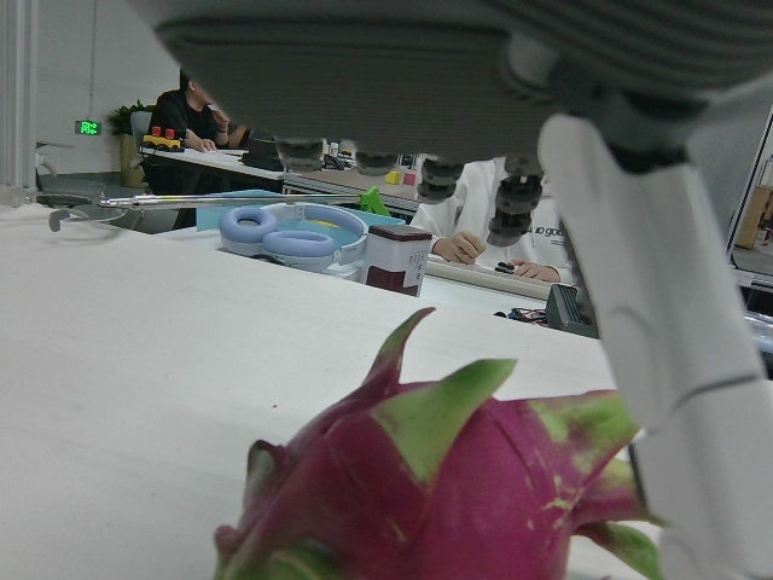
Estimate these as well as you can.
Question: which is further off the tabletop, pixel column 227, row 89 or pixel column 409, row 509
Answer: pixel column 227, row 89

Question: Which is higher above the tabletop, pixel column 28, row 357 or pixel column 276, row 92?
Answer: pixel column 276, row 92

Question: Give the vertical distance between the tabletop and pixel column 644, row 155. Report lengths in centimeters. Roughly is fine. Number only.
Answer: 18

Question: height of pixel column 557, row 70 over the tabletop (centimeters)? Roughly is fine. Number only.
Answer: 19

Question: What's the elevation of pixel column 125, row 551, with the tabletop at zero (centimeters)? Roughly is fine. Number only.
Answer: 0

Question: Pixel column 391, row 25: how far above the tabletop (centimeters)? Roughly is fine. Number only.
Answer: 19

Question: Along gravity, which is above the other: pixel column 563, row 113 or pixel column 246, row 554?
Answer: pixel column 563, row 113

